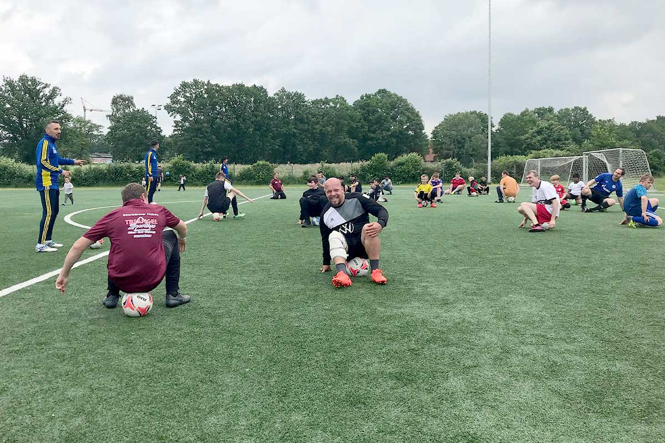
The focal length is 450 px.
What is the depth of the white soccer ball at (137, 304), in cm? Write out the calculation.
Opposite edges: (121, 304), (152, 304)
Physical size ≈ 29.8 cm
Size in the image = 152 - 121 = 31 px
Depth = focal length · physical size / size in the image = 450 · 29.8 / 31 = 432.6 cm
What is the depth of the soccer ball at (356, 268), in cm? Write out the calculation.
Opposite edges: (347, 267), (369, 267)
Physical size ≈ 30.1 cm
Size in the image = 369 - 347 = 22 px
Depth = focal length · physical size / size in the image = 450 · 30.1 / 22 = 615.7 cm
